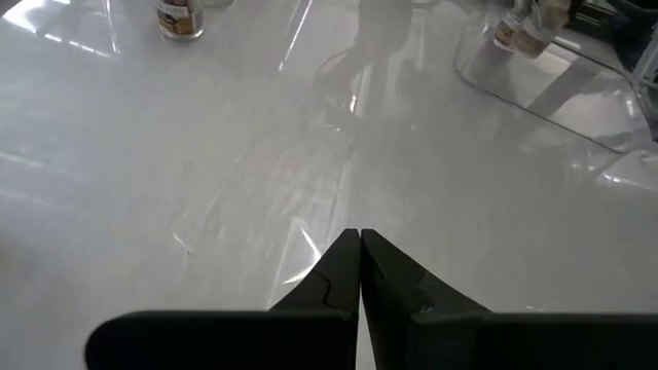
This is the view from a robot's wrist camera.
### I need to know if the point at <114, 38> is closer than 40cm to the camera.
yes

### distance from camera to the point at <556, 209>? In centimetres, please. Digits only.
32.0

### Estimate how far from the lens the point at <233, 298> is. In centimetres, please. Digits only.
21.5

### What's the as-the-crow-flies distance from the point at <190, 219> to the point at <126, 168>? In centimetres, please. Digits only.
6.3

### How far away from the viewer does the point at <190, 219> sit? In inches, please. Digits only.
9.2

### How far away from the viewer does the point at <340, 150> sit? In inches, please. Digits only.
11.7

